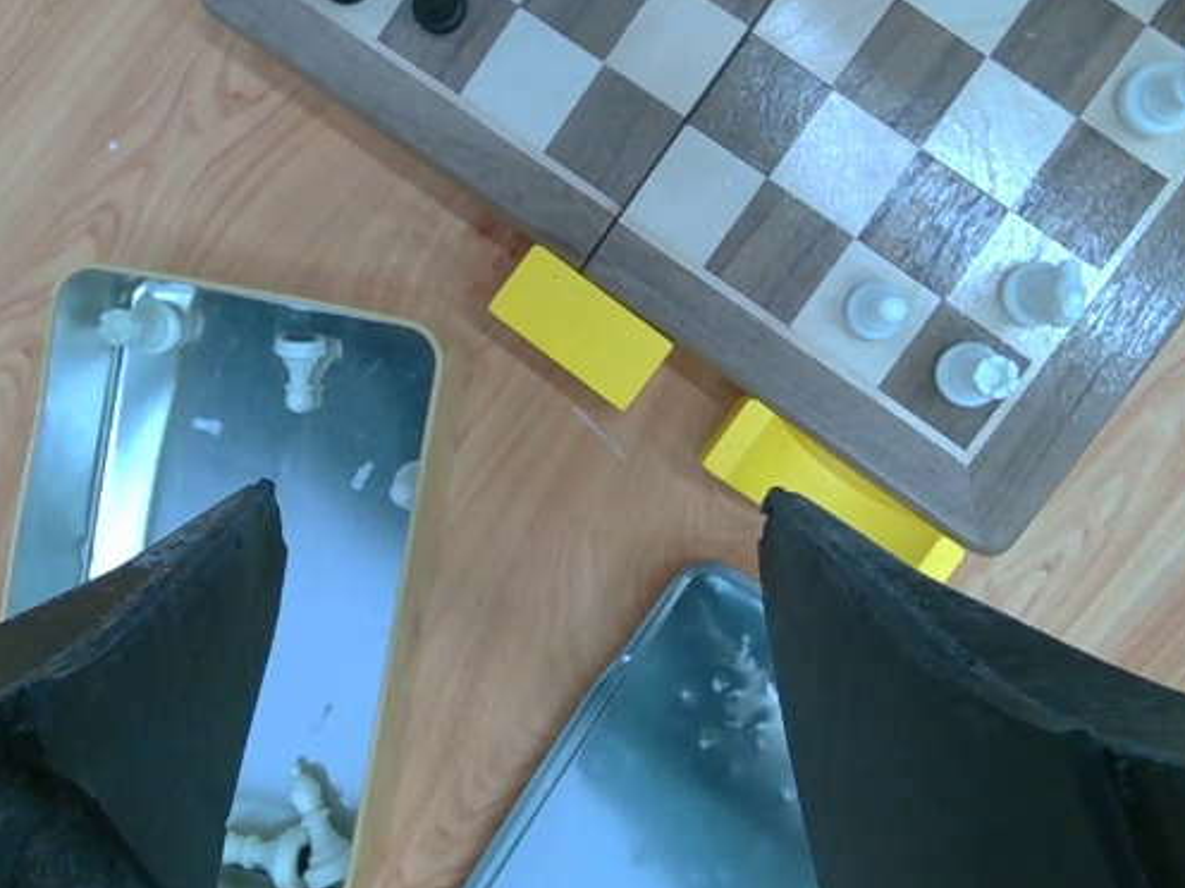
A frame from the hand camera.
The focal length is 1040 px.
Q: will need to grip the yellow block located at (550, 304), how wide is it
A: 0.9 in
